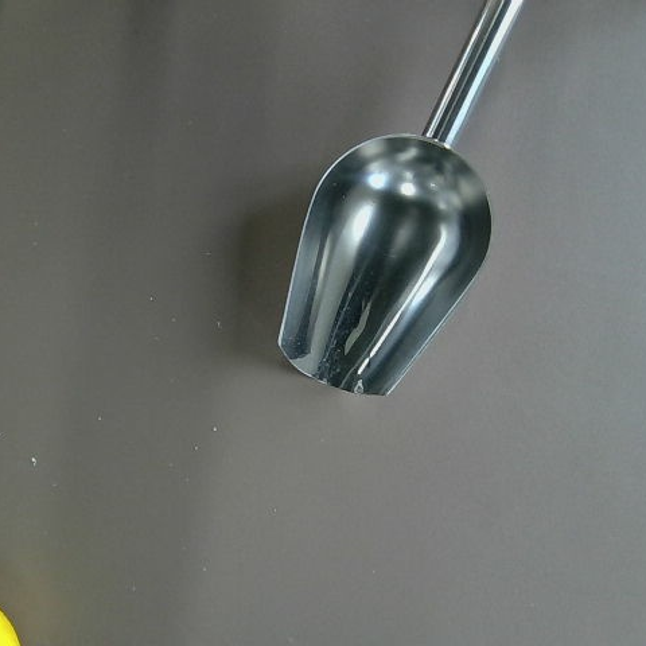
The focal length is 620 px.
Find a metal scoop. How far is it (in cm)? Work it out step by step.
Location: (395, 238)
Opposite edges: (330, 169), (488, 208)
Size in pixels = sqrt((488 - 330)^2 + (208 - 169)^2) = 163 px
Physical size: about 8.5 cm
Depth = focal length * physical size / size in pixels = 620 * 8.5 / 163 = 32.3 cm
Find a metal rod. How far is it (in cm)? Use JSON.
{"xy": [454, 100], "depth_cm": 32.0}
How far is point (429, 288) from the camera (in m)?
0.344
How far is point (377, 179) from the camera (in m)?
0.340
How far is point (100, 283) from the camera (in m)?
0.376
